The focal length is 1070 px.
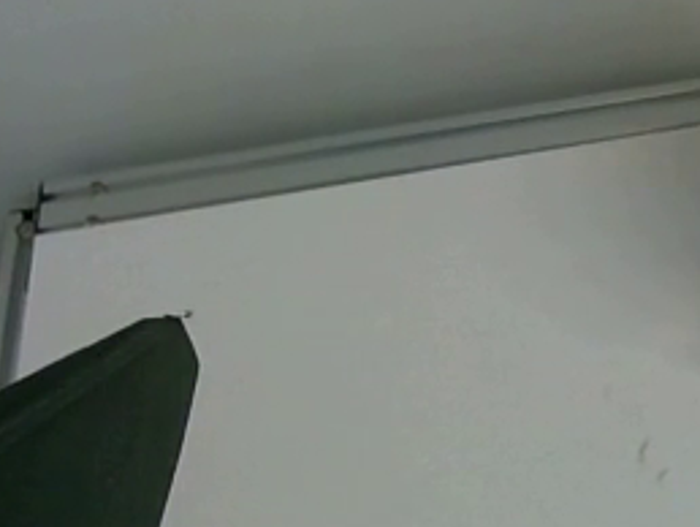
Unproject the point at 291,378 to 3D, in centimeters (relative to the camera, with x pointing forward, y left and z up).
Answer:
(62.6, 3.1, -6.5)

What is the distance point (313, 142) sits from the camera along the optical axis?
0.748 metres

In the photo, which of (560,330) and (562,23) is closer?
(560,330)

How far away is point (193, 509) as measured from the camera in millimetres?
594

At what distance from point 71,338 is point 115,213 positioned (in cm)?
9.7

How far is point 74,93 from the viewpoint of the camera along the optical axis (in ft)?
2.415

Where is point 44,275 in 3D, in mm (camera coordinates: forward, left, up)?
(706, 187, -7)

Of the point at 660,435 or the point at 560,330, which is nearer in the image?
the point at 660,435

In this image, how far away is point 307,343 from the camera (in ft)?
2.090

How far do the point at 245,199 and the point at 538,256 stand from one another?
19.9 centimetres

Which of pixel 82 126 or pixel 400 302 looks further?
pixel 82 126

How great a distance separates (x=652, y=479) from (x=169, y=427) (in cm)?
44.6

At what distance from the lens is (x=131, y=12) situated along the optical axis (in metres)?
0.681

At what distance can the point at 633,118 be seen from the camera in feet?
2.261

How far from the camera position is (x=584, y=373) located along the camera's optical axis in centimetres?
58.9

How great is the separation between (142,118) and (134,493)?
0.638 m

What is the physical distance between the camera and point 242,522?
0.584 metres

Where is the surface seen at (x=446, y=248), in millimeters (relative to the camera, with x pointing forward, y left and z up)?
(655, -60, 9)

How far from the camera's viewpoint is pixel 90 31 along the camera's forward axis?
2.273ft

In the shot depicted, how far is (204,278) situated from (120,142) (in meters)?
0.149

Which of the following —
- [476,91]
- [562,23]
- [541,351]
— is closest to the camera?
[541,351]

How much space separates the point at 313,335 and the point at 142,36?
0.223 m

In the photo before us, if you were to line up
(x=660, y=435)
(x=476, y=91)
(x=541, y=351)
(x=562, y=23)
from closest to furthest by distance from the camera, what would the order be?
(x=660, y=435), (x=541, y=351), (x=562, y=23), (x=476, y=91)
